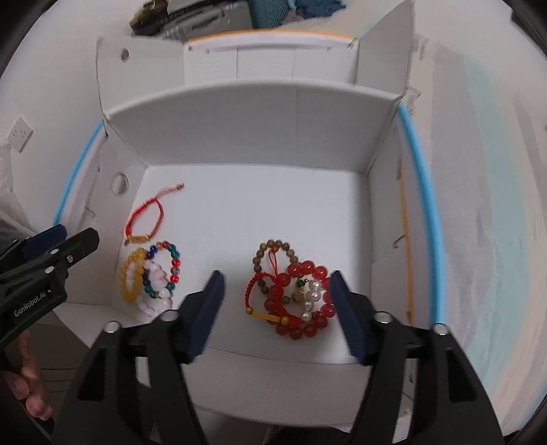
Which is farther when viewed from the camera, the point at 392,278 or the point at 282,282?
the point at 282,282

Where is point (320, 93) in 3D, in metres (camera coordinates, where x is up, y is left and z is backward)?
(0.111, -0.036, -0.155)

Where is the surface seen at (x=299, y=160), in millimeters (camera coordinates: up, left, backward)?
(75, -24, -245)

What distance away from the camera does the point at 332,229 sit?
0.225 meters

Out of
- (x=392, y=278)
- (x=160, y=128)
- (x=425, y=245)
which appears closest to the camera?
(x=425, y=245)

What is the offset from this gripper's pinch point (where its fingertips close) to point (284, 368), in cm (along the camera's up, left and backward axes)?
(-9.3, -0.4, -2.6)

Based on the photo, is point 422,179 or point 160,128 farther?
point 160,128

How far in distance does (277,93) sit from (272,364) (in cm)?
24.6

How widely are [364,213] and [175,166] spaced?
0.263m

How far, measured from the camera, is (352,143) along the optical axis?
20.4 cm

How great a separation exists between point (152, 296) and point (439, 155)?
461 mm

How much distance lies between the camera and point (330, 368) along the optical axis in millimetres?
155

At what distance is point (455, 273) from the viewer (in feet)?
0.622

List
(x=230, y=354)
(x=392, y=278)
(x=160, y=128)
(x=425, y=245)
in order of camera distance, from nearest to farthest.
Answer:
1. (x=425, y=245)
2. (x=392, y=278)
3. (x=230, y=354)
4. (x=160, y=128)

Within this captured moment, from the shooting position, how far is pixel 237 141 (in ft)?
0.733

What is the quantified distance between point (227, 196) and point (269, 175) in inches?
2.29

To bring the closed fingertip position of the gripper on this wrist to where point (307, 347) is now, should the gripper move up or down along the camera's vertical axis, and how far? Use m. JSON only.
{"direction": "down", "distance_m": 0.088}

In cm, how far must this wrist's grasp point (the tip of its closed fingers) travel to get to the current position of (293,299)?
7.8

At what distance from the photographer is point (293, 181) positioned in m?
0.250

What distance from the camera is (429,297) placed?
0.298 feet

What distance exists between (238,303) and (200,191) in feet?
0.477

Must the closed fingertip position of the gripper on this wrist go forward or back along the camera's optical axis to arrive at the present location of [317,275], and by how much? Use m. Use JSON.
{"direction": "forward", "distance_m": 0.069}

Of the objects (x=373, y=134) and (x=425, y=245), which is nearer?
(x=425, y=245)

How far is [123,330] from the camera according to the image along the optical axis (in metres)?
0.059

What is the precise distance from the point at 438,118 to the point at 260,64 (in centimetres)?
37.4

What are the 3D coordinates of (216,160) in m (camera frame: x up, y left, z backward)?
(0.082, 0.082, -0.260)

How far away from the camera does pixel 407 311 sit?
11.6 centimetres
